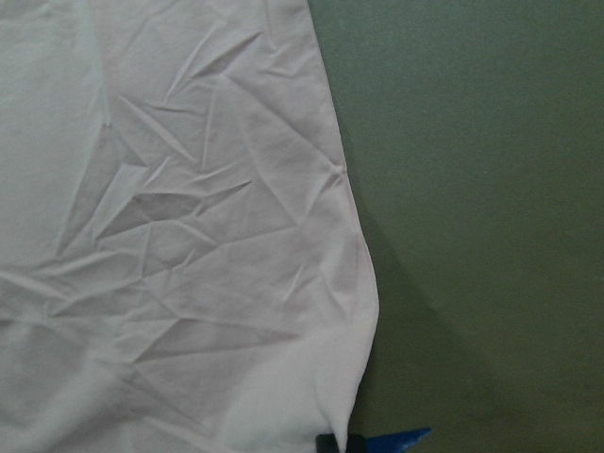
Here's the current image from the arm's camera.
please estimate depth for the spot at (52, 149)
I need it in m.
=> 0.232 m
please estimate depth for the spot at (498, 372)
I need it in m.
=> 0.198 m
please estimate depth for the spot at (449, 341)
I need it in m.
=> 0.201 m
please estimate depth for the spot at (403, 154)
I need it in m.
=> 0.208 m
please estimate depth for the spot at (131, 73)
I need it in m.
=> 0.227 m
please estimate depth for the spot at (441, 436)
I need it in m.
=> 0.200 m
